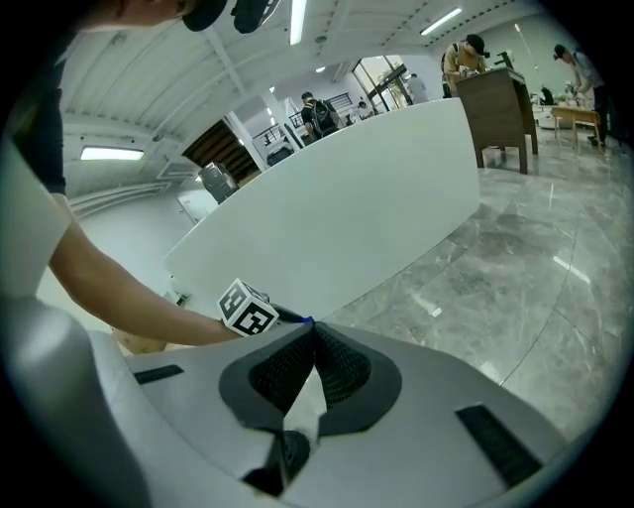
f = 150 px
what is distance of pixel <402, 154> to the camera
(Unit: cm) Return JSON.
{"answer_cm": 40.2}
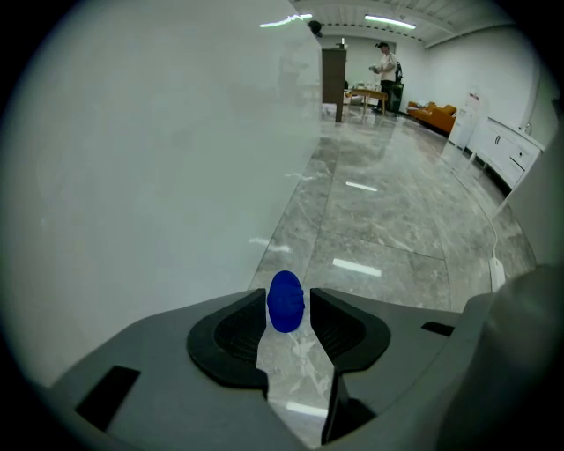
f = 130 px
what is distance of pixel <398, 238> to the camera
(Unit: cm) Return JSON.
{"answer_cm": 31.5}
